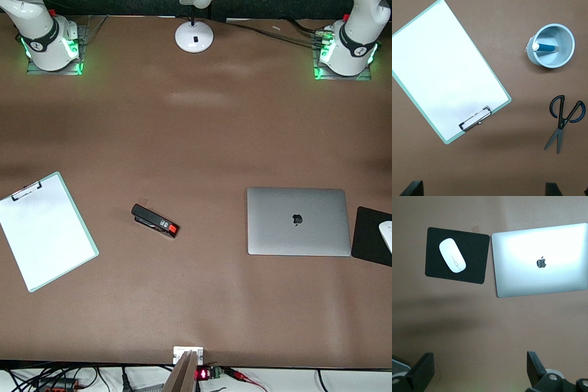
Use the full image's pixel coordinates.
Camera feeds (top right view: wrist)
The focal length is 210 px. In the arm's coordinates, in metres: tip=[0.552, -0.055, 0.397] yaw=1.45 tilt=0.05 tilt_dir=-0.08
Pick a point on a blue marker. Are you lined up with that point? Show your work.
Blue marker: at (545, 47)
Spot straight below the gripper: (494, 109)
Offset right in the image ≈ 0.124 m
Offset up in the image ≈ 0.153 m
Image right, in the arm's axes = (cos(yaw), sin(yaw)) = (cos(1.45), sin(1.45)) = (0.121, 0.993)
Image up, in the arm's axes = (-sin(yaw), cos(yaw)) = (-0.993, 0.121)
Move = offset right * image right + offset up * image up = 0.124 * (0.121, 0.993) + 0.153 * (-0.993, 0.121) = (-0.137, 0.142) m
Goal = tip + move = (0.552, -0.055) + (-0.137, 0.142) = (0.415, 0.087) m
Length of the move = sqrt((-0.137)^2 + 0.142^2) = 0.197 m
Lined up (within 0.02 m)? 0.197 >= 0.02, so no
